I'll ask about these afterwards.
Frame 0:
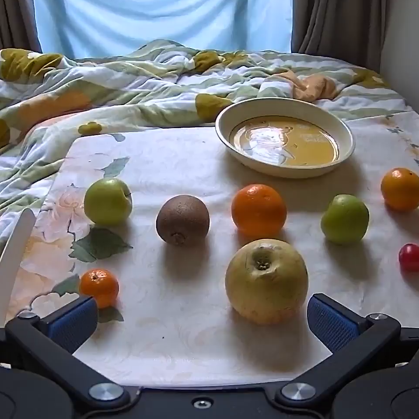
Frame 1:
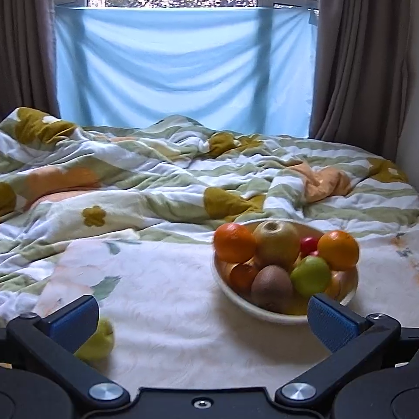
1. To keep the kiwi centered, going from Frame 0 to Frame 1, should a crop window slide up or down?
down
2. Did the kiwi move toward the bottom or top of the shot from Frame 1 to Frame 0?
top
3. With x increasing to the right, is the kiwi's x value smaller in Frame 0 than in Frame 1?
yes
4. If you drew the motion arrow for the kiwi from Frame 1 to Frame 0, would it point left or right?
left
